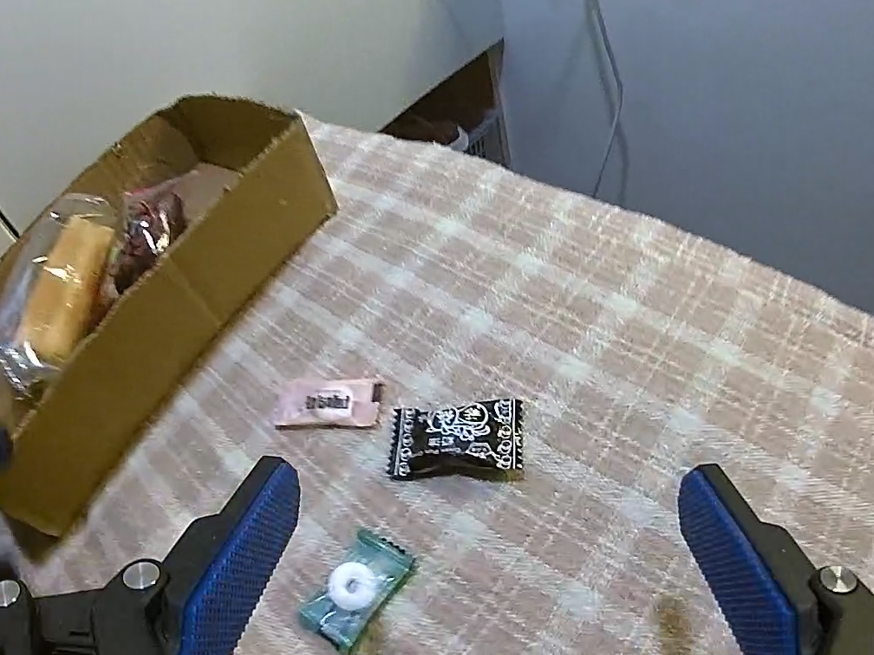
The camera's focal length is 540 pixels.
Tell me the distance between the camera and the pink sachet.
(a) 0.977 meters (b) 0.215 meters (c) 0.458 meters
b
To grasp the black packet seen at <459, 437>, what opening width is needed?
(a) 0.007 meters (b) 0.026 meters (c) 0.050 meters (d) 0.014 meters
b
What's the 3D distance the cardboard box seen at <168, 313> to the black packet seen at <459, 437>?
(a) 0.146 meters (b) 0.292 meters
a
Please estimate how far the pink sachet seen at <328, 402> lies from the checked tablecloth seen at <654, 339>.
(a) 0.291 meters (b) 0.138 meters
b
Tell me the distance between the red packet seen at <153, 227> and the yellow cake seen at <56, 288>.
(a) 0.059 meters (b) 0.118 meters
a
